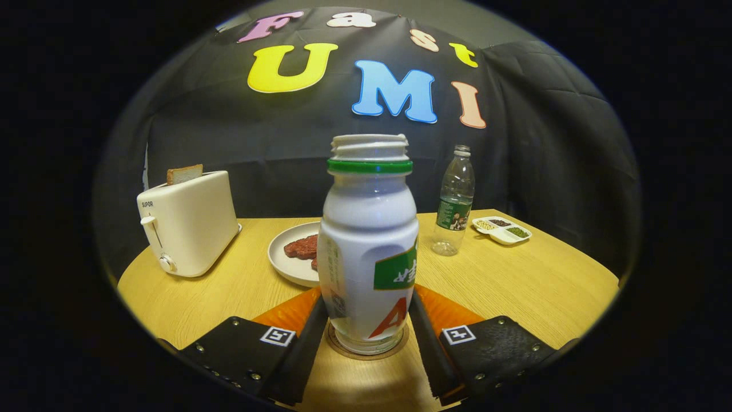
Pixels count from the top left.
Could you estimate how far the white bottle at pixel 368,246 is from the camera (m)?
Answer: 0.08 m
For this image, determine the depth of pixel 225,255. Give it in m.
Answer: 0.27 m
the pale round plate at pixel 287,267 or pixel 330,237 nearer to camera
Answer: Pixel 330,237
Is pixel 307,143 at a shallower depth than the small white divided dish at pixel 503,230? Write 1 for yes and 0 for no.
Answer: 0
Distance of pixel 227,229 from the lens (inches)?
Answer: 12 in
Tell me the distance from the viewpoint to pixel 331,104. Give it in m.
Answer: 0.49 m
